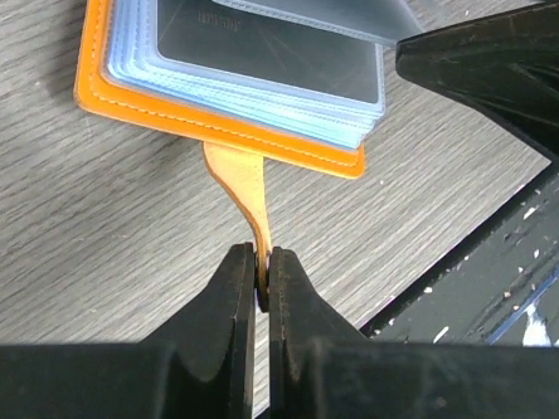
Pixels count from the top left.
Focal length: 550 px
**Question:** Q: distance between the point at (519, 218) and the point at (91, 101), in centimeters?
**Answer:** 25.6 cm.

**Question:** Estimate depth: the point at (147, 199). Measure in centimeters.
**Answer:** 18.4 cm.

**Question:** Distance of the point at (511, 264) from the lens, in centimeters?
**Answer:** 31.6 cm.

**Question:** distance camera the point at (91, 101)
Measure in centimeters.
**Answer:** 14.1 cm.

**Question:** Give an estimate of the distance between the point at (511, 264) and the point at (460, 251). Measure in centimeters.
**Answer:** 4.6 cm.

